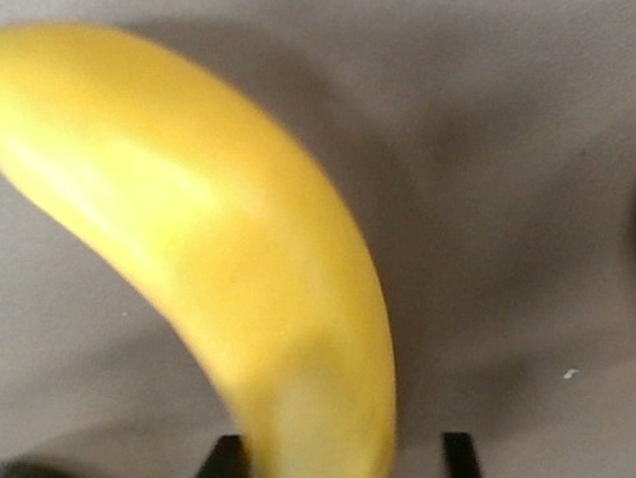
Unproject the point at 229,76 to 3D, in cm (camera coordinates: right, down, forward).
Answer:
(-2.1, -3.9, 15.3)

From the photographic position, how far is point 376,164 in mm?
160

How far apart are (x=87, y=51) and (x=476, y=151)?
0.09 meters

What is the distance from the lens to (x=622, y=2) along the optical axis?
0.14 metres

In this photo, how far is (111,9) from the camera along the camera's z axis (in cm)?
15.0

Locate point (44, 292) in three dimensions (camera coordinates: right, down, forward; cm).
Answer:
(-7.4, 1.4, 18.1)

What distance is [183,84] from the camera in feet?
0.38

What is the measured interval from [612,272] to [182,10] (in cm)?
13.0

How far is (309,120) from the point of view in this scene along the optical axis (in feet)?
0.51

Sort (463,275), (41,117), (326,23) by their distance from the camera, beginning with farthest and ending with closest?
(463,275) > (326,23) > (41,117)

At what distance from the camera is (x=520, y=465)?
19.7 cm

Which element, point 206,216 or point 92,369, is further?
point 92,369

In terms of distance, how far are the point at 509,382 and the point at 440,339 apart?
26mm

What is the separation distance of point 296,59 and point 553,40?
0.202ft

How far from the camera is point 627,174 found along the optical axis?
157mm

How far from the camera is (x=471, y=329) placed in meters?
0.18

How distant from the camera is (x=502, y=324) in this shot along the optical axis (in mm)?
177

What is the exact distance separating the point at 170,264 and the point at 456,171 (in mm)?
78

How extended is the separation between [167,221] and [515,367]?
0.12 m

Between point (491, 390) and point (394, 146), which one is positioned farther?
point (491, 390)

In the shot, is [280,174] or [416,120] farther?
[416,120]

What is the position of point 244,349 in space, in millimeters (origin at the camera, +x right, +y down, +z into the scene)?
(-14, 22, 128)

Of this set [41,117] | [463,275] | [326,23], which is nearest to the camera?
[41,117]
